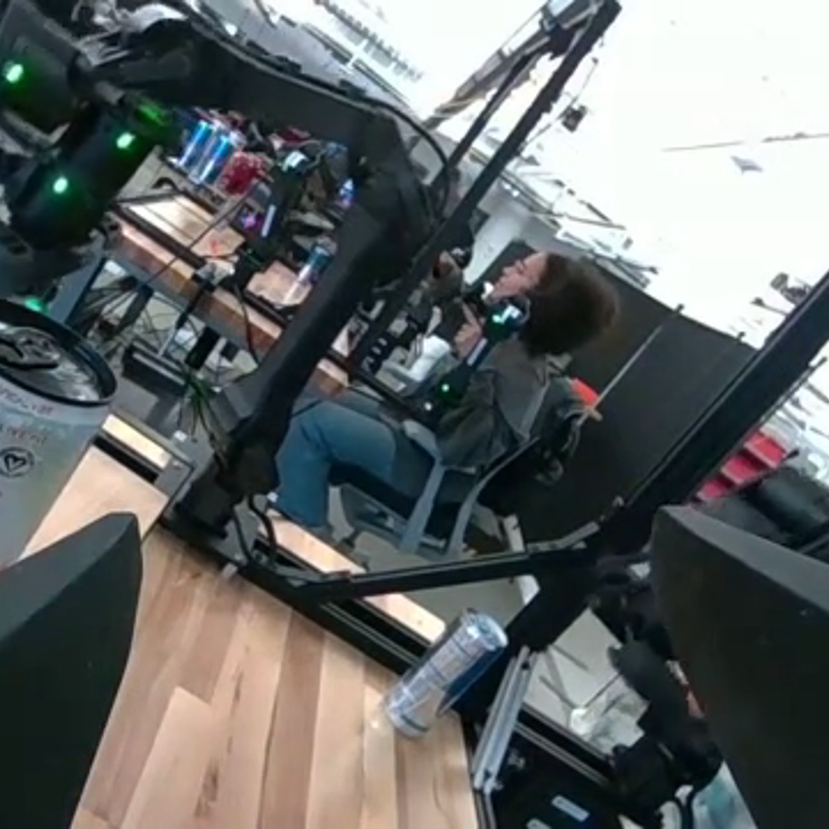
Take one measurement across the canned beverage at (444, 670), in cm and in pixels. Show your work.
Physical span ≈ 14.7 cm
Endpoints: (394, 725), (493, 619)
Apparent span = √((493 - 394)² + (725 - 619)²) = 145 px
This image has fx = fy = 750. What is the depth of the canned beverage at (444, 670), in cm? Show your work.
Distance from the camera = focal length · physical span / apparent span = 750 · 14.7 / 145 = 76.0 cm
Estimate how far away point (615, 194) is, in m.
5.017
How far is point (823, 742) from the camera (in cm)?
7.3
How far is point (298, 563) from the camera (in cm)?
86.1
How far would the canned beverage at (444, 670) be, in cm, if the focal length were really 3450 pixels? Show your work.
Distance from the camera = focal length · physical span / apparent span = 3450 · 14.7 / 145 = 349.8 cm
